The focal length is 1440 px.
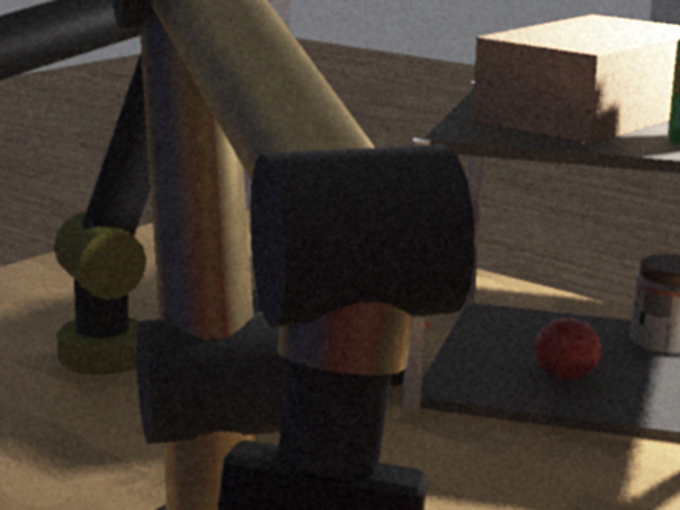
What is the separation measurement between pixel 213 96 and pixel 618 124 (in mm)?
597

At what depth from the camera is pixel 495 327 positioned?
1659mm

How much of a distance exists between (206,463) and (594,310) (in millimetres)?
790

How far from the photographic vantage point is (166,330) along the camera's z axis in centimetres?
107.1

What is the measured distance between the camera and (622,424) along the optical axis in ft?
4.634

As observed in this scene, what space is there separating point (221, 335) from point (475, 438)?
1.355 feet

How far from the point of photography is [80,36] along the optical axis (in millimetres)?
1391

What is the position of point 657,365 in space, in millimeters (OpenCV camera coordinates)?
(342, 119, 1561)

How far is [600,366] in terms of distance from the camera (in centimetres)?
155.3

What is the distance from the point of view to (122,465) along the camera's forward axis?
4.356 feet

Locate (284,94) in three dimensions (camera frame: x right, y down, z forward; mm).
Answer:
(-33, -96, 861)

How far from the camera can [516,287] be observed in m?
1.833

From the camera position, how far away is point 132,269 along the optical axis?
151.7cm

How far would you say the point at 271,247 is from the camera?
30.41 inches

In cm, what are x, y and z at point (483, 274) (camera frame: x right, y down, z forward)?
(18.6, 2.6, 187.8)
